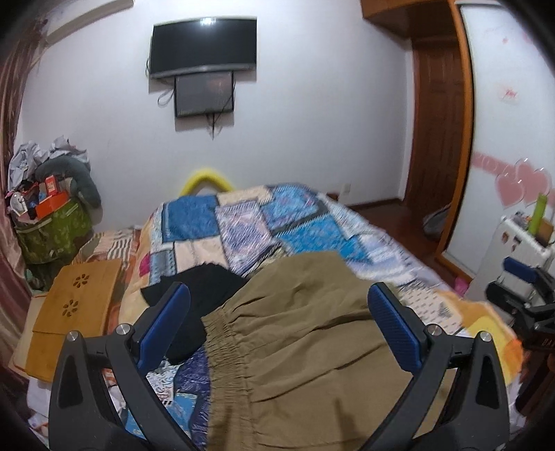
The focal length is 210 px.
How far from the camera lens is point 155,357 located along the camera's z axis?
0.210 feet

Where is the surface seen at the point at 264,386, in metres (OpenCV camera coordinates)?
(-0.017, 0.190, 0.194)

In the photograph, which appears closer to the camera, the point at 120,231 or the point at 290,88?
the point at 120,231

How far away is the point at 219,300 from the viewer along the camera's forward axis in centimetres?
47.1

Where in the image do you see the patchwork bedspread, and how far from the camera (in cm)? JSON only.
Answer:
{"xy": [250, 226], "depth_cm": 75.6}

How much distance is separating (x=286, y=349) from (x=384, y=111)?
2.21m

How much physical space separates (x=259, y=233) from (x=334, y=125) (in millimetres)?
1342

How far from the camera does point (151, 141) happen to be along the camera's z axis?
119.8 cm

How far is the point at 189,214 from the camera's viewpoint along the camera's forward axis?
0.73 meters

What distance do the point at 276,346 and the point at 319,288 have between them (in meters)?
0.19

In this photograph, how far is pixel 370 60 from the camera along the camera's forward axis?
1422mm

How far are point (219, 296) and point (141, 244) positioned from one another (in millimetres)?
428

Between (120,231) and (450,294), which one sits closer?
(450,294)

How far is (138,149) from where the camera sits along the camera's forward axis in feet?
3.88

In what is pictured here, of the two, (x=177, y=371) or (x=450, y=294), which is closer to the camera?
(x=177, y=371)

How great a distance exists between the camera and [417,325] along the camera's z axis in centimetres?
6.8

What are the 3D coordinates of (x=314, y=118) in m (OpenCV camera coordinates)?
(0.283, -0.838, 1.535)

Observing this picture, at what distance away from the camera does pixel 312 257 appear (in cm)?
49.5
